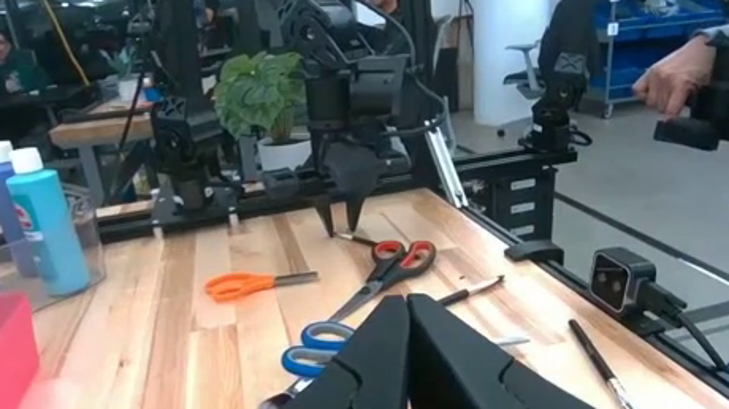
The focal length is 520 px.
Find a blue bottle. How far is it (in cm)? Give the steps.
Pixel: (35, 187)
Edge pixels: (21, 149), (71, 291)
Size in the image = √((71 - 21)² + (291 - 149)²) = 151 px
Actual size ≈ 16.7 cm
Depth = focal length × actual size / size in the image = 520 × 16.7 / 151 = 57.5 cm
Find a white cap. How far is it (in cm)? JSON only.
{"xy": [24, 157], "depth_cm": 56.2}
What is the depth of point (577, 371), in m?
0.394
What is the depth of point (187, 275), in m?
0.620
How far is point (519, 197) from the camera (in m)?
0.883
